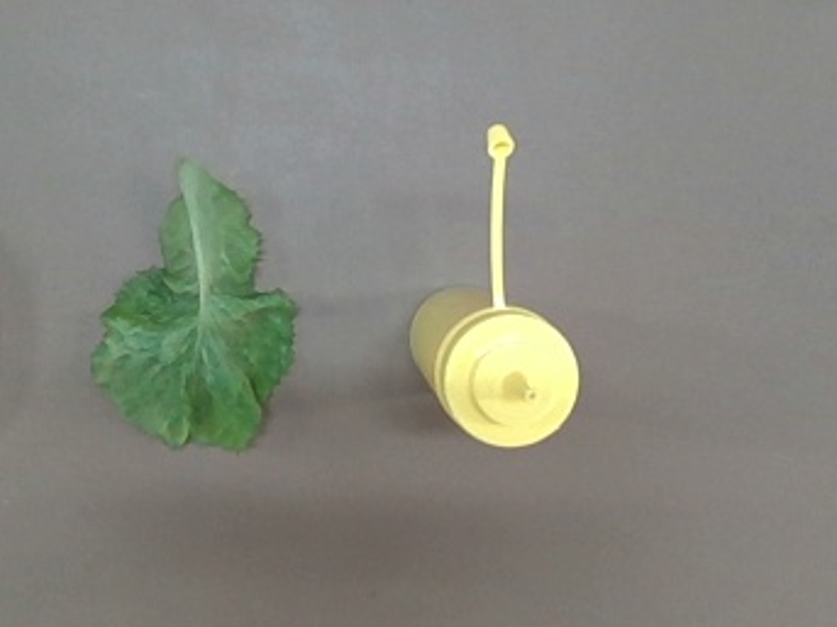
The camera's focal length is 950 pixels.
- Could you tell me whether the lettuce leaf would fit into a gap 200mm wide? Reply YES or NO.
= YES
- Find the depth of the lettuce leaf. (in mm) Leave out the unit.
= 574
